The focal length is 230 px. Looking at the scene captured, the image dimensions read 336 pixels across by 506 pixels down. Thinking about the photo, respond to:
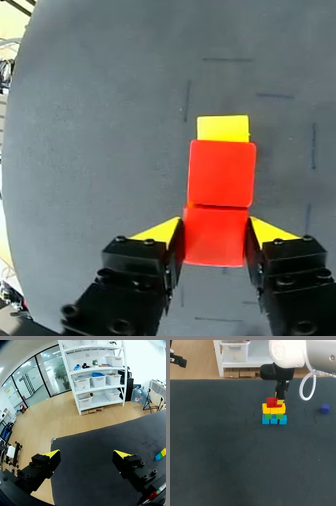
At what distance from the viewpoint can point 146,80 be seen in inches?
9.10

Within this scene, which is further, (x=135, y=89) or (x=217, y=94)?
(x=135, y=89)

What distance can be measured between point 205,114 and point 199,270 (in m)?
0.166

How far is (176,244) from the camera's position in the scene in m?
0.098

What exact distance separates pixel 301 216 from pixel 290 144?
74 millimetres

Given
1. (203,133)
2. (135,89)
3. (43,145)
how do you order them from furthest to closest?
1. (43,145)
2. (135,89)
3. (203,133)

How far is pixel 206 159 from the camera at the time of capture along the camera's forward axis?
9.3 cm

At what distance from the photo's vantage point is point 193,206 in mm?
101

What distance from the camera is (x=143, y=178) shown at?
0.239m

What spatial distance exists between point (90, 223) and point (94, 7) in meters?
0.288

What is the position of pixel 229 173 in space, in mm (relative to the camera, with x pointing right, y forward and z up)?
(26, 92, -2)

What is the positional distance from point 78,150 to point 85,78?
0.292ft

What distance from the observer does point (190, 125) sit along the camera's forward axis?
0.220 m

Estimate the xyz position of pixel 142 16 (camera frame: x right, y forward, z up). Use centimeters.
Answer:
(-4.2, 23.0, 18.0)

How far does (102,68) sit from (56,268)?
29.6 centimetres

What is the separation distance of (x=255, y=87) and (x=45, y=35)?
334 mm

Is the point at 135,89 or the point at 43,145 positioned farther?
the point at 43,145

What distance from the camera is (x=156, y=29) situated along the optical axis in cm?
22.5

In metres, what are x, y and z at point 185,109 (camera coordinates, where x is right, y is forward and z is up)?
(0.016, 0.220, 0.059)

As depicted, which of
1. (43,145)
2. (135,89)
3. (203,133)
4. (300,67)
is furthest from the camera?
(43,145)

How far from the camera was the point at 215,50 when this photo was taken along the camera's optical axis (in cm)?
20.7

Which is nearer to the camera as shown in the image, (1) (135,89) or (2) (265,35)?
(2) (265,35)

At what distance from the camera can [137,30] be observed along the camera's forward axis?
9.15 inches
